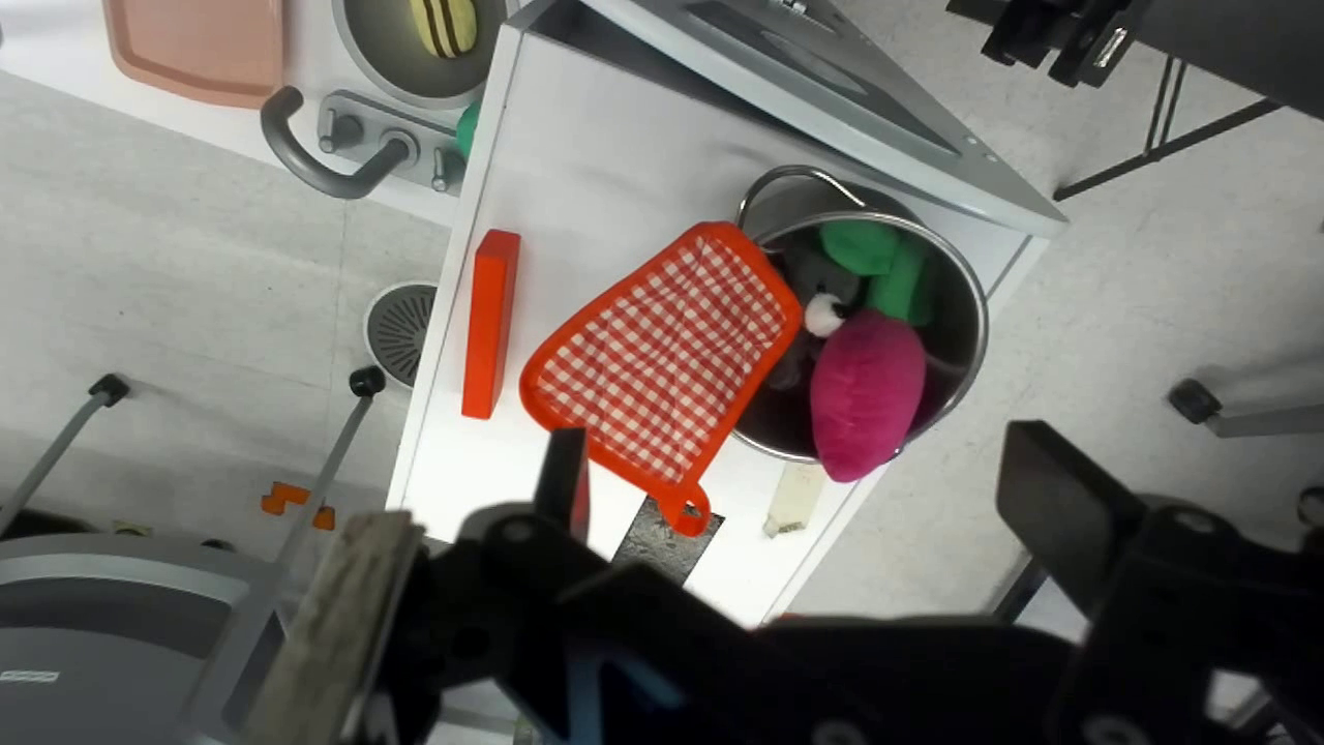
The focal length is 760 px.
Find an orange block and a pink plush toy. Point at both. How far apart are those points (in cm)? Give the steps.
Orange block: pixel (499, 249), depth ≈ 34.1 cm
Pink plush toy: pixel (866, 386), depth ≈ 30.8 cm
Difference in the image plane ≈ 16.7 cm
Depth difference = 34.1 - 30.8 = 3.3 cm
Distance = √(difference in the image plane² + depth difference²) = √(16.7² + 3.3²) = 17.0 cm
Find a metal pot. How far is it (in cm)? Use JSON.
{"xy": [824, 200], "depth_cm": 30.7}
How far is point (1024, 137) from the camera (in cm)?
109.0
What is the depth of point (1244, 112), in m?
0.85
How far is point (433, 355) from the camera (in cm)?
39.3
